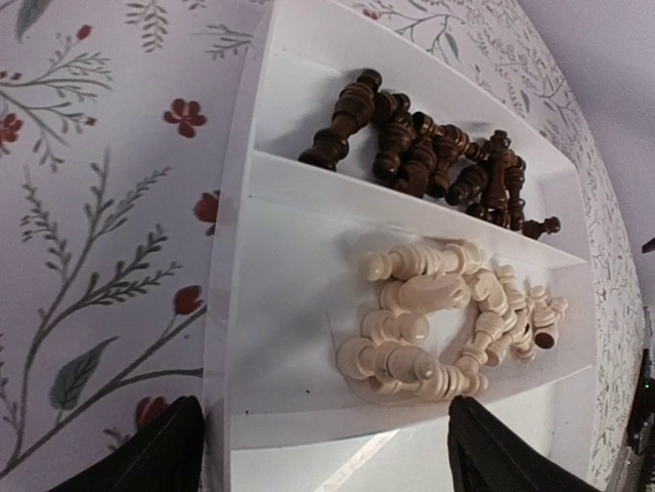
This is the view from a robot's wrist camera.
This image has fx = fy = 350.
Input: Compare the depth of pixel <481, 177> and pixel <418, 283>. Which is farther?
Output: pixel <481, 177>
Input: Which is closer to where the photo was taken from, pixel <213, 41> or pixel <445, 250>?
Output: pixel <213, 41>
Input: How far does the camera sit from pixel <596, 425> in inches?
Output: 10.6 inches
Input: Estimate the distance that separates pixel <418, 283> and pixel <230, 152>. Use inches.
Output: 3.5 inches
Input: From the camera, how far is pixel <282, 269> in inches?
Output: 5.0 inches
